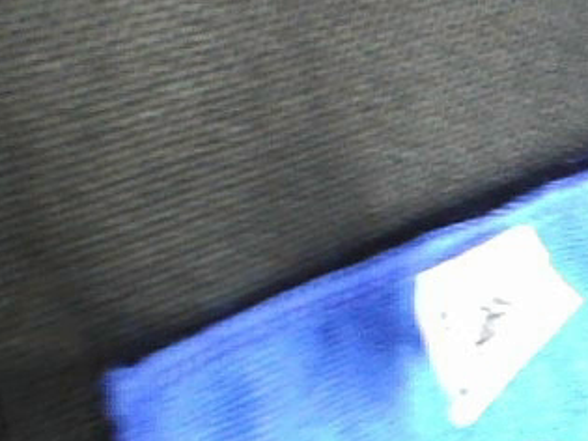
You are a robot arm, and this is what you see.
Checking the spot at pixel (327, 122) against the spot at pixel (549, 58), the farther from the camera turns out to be the spot at pixel (549, 58).
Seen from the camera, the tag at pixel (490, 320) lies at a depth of 151 millimeters.
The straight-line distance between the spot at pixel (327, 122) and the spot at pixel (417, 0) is 23 millimeters.
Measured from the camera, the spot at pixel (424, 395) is 146 millimeters away.
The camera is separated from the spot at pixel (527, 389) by 157 millimeters.
